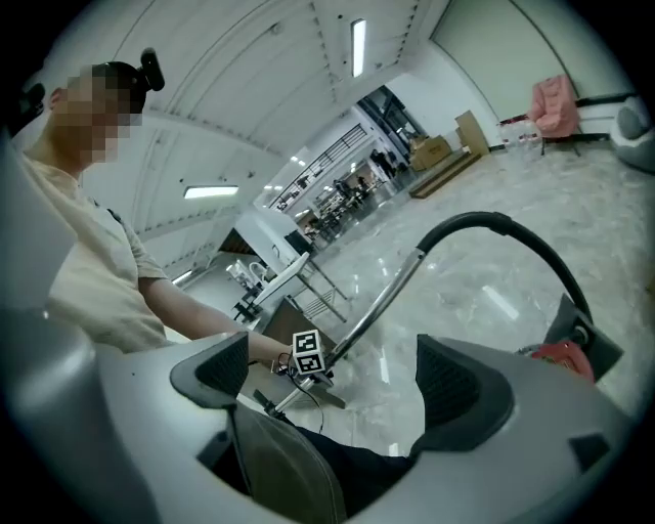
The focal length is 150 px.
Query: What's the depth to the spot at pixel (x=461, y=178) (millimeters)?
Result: Depth: 2143 mm.
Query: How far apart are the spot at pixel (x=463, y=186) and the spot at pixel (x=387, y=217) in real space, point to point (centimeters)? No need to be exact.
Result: I get 175 cm.
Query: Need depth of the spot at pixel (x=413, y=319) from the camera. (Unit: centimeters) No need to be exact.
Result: I'd say 101 cm.
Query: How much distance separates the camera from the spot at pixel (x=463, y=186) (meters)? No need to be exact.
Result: Roughly 1.89 m from the viewpoint.
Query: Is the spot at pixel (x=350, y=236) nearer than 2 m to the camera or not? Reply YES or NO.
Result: NO
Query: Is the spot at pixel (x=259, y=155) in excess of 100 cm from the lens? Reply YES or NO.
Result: YES
